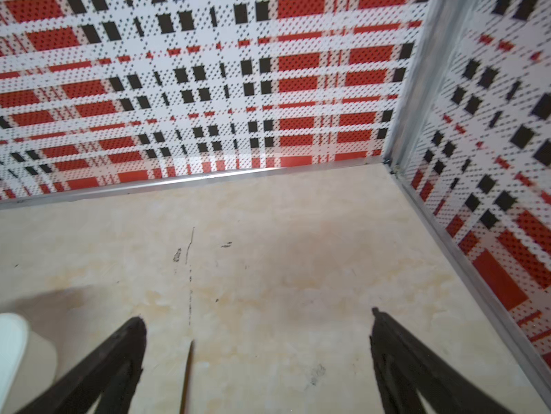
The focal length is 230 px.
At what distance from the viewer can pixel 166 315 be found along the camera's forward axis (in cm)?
28.3

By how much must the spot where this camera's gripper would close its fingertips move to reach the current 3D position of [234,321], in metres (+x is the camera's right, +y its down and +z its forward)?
(-0.041, 0.079, 0.183)

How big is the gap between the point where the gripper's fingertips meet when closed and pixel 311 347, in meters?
0.193

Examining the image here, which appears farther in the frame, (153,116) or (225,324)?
(153,116)

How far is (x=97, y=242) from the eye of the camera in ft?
1.180

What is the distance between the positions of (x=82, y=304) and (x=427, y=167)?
1.868ft

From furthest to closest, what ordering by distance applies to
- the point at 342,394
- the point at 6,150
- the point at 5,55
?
1. the point at 6,150
2. the point at 5,55
3. the point at 342,394

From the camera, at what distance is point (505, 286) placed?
322mm

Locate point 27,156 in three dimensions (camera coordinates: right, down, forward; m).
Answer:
(-0.495, -0.094, 0.417)

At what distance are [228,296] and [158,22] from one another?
370 millimetres

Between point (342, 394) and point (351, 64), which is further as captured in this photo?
point (351, 64)

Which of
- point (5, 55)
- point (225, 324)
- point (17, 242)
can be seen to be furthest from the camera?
point (17, 242)

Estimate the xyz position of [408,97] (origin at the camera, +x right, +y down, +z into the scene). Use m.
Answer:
(0.224, -0.174, 0.411)

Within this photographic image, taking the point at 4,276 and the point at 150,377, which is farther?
the point at 4,276

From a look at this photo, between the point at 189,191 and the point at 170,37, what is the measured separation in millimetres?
230

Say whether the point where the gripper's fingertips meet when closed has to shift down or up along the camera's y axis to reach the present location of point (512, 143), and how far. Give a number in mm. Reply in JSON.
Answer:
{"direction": "up", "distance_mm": 118}

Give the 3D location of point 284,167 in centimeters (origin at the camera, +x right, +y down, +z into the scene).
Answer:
(1.8, -7.7, 48.4)

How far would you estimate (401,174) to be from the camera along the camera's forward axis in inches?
18.92

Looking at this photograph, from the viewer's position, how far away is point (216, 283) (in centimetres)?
30.8

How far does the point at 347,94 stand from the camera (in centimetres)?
41.1

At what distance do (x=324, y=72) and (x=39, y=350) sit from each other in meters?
0.499

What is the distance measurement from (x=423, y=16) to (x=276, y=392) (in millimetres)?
485

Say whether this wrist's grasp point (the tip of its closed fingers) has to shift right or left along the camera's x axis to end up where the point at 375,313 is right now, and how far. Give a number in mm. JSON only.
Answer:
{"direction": "right", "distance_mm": 122}

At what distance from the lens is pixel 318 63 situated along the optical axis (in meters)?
0.372

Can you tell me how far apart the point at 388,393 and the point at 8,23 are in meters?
0.543

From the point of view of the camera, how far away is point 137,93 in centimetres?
37.3

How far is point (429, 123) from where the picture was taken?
409 mm
